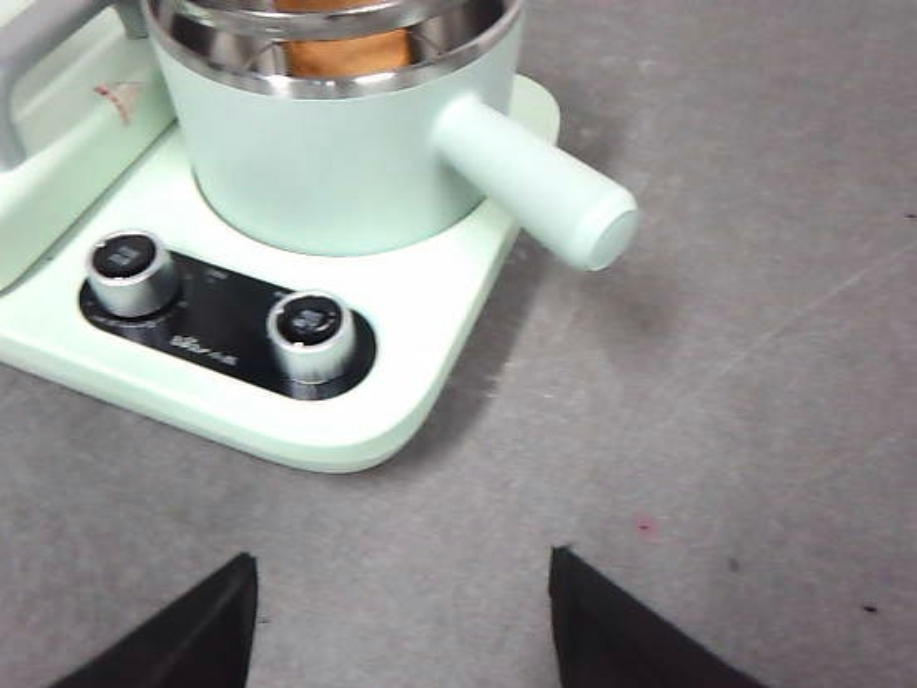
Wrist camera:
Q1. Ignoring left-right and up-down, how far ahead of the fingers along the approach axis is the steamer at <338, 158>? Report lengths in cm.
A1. about 20.1 centimetres

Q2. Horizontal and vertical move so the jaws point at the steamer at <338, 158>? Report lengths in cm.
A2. left: 2.4 centimetres and up: 5.3 centimetres

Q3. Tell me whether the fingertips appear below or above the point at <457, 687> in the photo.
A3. above

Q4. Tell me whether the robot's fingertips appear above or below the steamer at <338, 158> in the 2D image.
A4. below

